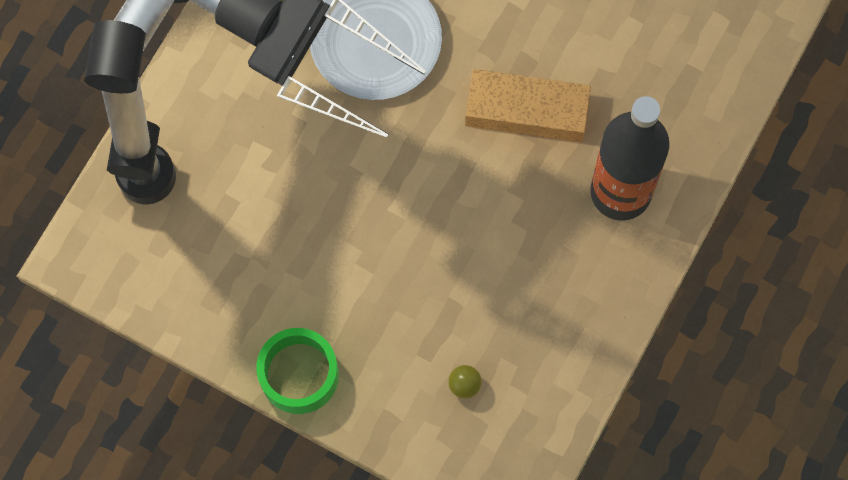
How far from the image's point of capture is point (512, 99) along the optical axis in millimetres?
2368

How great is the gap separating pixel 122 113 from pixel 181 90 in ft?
1.098

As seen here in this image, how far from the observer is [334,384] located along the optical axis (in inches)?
89.93

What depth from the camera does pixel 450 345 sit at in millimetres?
2327

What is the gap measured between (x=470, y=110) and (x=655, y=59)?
0.248 m

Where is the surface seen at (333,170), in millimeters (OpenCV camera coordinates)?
(-111, -85, 2386)

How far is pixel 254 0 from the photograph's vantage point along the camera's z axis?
2008 mm

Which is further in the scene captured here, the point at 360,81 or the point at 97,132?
the point at 97,132

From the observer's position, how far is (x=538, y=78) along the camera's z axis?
2.375 meters

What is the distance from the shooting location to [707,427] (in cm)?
301.7

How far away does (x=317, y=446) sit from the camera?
301.5 cm

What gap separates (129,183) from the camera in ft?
7.703

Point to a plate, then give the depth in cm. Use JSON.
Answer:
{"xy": [368, 62], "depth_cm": 241.9}

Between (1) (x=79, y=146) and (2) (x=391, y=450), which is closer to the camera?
(2) (x=391, y=450)

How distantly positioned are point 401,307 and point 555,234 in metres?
0.208

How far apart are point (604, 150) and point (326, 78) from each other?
393 mm

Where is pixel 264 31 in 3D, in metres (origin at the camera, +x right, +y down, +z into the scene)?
(-0.166, -0.217, 2.017)
